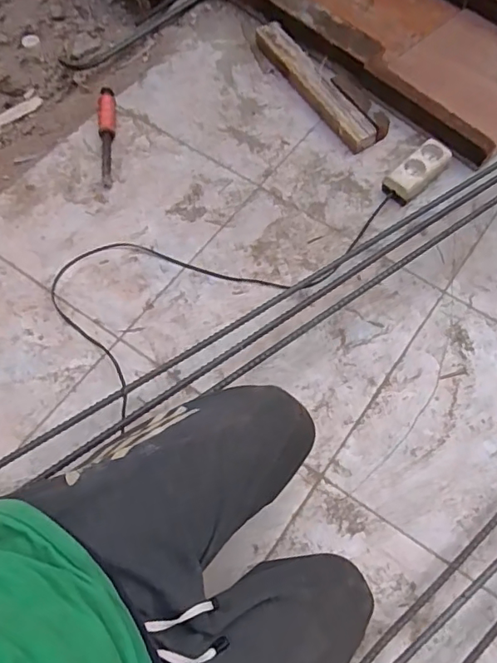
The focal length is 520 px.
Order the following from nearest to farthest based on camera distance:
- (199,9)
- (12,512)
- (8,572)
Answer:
(8,572)
(12,512)
(199,9)

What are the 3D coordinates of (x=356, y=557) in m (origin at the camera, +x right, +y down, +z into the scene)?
(0.156, 0.325, 0.715)

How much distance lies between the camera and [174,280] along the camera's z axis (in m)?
0.934

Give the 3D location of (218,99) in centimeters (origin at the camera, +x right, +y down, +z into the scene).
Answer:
(-6.0, -47.8, 115.0)

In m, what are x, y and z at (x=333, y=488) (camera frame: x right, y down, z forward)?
(0.128, 0.238, 0.757)

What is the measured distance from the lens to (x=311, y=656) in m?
0.503

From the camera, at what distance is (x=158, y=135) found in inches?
43.20

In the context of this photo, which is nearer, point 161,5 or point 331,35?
point 331,35

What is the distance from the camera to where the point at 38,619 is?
385 millimetres

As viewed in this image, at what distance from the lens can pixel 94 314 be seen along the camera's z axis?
2.979 ft

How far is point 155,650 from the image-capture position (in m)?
0.462

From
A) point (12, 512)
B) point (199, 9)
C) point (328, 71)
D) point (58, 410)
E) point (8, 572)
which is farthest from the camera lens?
point (199, 9)

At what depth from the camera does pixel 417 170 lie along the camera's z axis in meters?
0.993

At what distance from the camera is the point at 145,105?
1.127 meters

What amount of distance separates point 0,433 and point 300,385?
470mm

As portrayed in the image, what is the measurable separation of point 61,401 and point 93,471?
37.0 centimetres

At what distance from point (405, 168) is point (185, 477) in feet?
2.417

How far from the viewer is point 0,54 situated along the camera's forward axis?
1.324 metres

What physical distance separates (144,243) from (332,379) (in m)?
0.421

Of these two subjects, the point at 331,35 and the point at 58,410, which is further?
the point at 331,35

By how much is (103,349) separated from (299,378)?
0.326 metres

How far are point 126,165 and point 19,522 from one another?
30.79 inches

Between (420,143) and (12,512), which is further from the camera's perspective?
(420,143)
